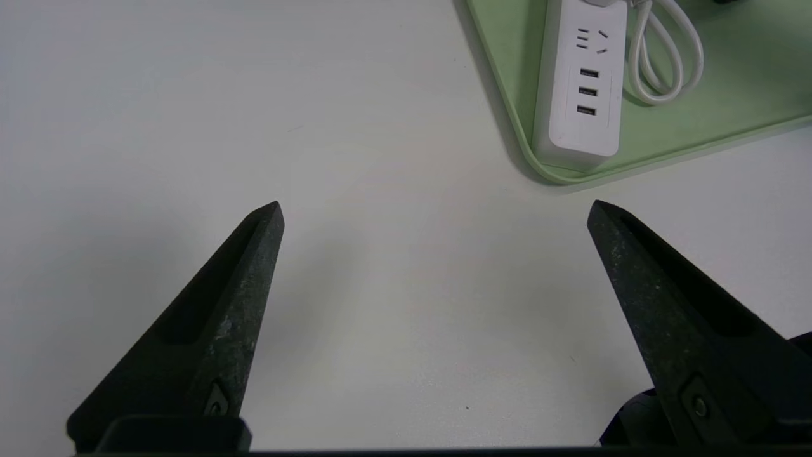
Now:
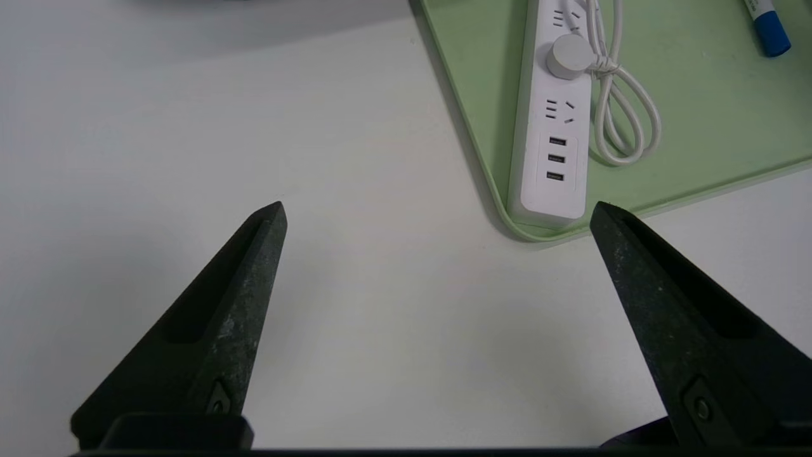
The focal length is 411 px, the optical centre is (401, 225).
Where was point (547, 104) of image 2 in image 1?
[578, 33]
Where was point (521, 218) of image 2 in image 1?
[547, 159]
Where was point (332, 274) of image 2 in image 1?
[343, 216]
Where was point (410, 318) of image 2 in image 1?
[427, 263]
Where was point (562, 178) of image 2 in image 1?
[594, 112]
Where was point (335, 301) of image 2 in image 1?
[348, 244]
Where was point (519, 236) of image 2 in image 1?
[545, 177]
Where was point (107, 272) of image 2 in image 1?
[107, 212]
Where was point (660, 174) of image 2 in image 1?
[699, 114]
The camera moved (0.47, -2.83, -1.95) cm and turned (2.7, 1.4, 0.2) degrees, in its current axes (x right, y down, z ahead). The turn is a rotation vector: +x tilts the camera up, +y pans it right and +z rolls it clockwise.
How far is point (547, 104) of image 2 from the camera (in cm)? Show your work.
Same point in image 1: (578, 33)
Lens distortion: small
Without the rotation = (578, 33) rotated by (-2.7, -1.4, -0.2) degrees = (562, 57)
Disparity in y = 57 − 104 = -47 px
Pixels from centre = 57 − 225 = -168 px
Depth = (focal length × move down − pixels from centre × move ahead) / disparity = (411 × (-2.83) − (-168) × (-1.95)) / (-47) = (-1163.13 − 327.6) / (-47) = -1490.73 / (-47) = 31.7 cm
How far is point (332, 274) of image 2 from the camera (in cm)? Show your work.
Same point in image 1: (343, 216)
Lens distortion: small
Without the rotation = (343, 216) rotated by (-2.7, -1.4, -0.2) degrees = (333, 236)
Disparity in y = 236 − 274 = -38 px
Pixels from centre = 236 − 225 = 11 px
Depth = (focal length × move down − pixels from centre × move ahead) / disparity = (411 × (-2.83) − 11 × (-1.95)) / (-38) = (-1163.13 − (-21.45)) / (-38) = -1141.68 / (-38) = 30.0 cm
